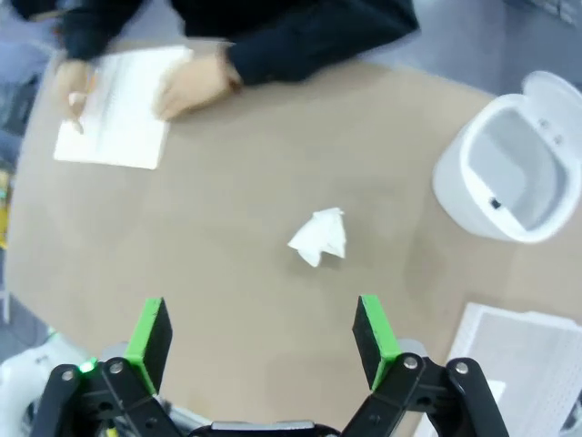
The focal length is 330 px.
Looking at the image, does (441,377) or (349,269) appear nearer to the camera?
(441,377)

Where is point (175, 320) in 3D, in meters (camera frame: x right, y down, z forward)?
(-0.180, 0.146, 0.480)

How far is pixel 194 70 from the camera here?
1.348ft

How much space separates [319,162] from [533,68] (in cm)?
143.8

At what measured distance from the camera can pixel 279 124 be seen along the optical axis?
1.442 ft

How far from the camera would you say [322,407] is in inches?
16.96

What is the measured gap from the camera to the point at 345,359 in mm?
423

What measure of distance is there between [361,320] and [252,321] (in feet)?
1.141

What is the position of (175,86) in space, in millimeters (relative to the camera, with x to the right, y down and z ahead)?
(-164, -199, 422)

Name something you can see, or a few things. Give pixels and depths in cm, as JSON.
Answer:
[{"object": "white bin", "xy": [509, 174], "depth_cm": 36.4}, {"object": "paper", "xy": [318, 235], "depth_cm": 40.7}, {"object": "white tray", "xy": [532, 365], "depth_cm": 35.9}, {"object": "table", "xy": [228, 247], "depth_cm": 45.7}]

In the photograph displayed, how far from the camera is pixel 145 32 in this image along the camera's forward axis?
4.901 feet

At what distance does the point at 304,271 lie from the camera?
1.425ft

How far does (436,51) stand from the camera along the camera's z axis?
47.85 inches

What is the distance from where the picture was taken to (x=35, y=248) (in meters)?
0.558

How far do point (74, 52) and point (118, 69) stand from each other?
97mm

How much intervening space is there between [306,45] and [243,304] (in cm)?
35.5

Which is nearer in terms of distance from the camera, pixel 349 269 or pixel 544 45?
pixel 349 269

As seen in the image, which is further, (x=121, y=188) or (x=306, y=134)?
(x=121, y=188)
